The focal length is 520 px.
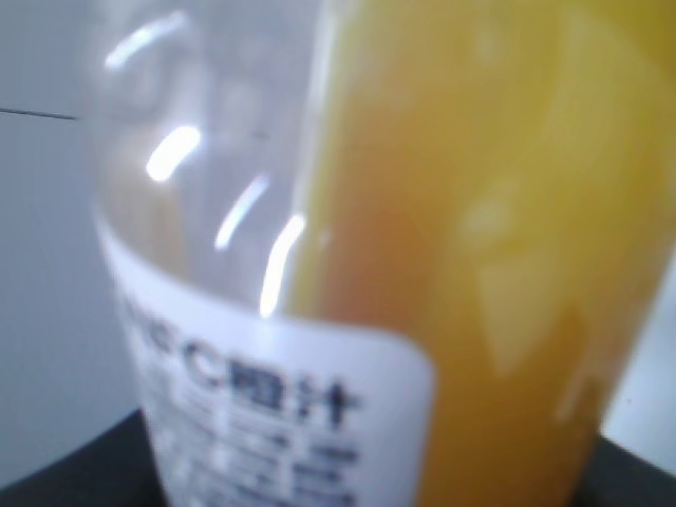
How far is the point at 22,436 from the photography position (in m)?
0.349

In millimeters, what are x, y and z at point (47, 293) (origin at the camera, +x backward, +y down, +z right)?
(-371, 39, -208)

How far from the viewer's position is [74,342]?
0.367 m

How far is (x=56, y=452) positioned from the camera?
0.347 m

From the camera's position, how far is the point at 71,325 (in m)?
0.368

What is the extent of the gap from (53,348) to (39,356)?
0.011 metres

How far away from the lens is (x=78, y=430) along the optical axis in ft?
1.170

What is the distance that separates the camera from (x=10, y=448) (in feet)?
1.129

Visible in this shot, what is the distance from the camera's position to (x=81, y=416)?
35.9cm

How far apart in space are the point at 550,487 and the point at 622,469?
0.010m

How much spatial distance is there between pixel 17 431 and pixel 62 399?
0.033m

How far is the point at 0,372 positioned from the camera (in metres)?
0.360

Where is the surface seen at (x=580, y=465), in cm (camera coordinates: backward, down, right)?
(-7.0, 3.0, 3.2)

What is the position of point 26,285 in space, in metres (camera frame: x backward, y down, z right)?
(-0.373, 0.034, -0.224)

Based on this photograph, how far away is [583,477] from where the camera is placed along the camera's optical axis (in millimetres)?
67
